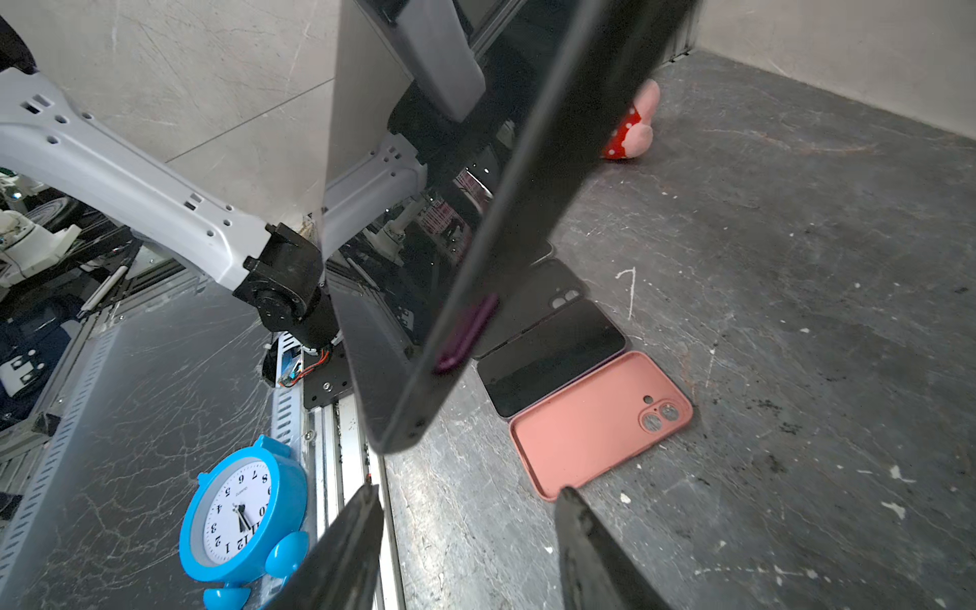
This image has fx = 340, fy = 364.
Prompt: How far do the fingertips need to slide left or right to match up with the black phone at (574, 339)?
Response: Right: 10.7 centimeters.

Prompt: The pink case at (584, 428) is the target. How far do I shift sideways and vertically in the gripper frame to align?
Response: Right: 10.3 centimeters, then down: 14.6 centimeters.

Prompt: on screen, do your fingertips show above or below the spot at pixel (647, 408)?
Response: Below.

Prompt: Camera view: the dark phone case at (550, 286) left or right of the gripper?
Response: Right.

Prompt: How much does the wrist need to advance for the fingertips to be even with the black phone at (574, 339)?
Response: 24.6 centimeters.

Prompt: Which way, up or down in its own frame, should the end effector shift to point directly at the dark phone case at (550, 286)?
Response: Down.

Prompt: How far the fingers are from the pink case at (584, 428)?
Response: 24.7 centimeters.

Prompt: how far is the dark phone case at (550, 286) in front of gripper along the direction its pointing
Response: 31.4 centimeters.

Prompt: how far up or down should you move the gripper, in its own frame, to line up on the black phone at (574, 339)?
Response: Down: 10.4 centimeters.

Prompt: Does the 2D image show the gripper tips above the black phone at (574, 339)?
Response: No.

